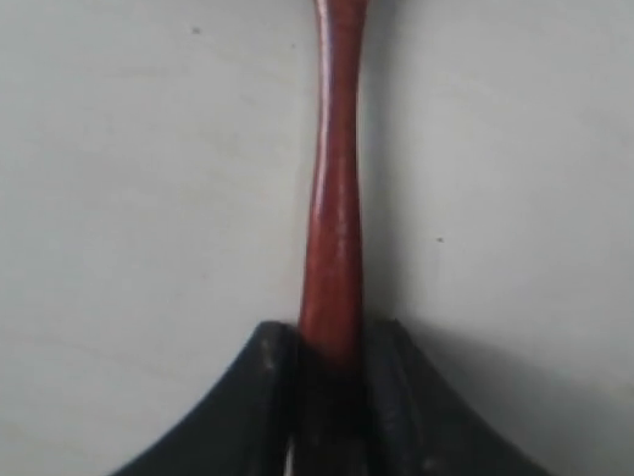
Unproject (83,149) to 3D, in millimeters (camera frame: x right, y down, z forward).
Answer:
(-45, -17, 117)

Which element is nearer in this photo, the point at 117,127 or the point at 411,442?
the point at 411,442

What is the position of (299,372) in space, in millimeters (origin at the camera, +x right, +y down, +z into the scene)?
(-3, 24, 110)

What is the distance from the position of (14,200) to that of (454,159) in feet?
0.288

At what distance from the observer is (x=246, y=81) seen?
0.119 m

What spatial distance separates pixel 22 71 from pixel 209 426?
0.253 ft

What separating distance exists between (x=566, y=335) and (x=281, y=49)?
87 millimetres

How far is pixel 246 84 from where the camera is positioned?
4.69 inches

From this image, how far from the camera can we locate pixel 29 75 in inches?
4.51

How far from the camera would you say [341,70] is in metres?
0.110

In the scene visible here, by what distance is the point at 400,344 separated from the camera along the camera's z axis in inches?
4.15

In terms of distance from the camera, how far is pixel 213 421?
82 mm

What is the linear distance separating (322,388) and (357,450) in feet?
0.044

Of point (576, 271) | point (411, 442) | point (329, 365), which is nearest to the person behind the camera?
point (411, 442)

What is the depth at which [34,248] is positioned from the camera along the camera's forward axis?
0.390 feet

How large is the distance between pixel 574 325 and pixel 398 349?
0.174ft

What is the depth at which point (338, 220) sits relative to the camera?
11.0 centimetres

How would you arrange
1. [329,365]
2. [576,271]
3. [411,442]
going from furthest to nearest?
[576,271]
[329,365]
[411,442]

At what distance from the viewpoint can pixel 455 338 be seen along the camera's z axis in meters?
0.131

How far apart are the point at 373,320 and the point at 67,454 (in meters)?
0.067

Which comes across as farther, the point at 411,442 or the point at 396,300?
the point at 396,300

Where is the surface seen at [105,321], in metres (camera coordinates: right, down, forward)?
(-0.042, 0.016, 0.122)
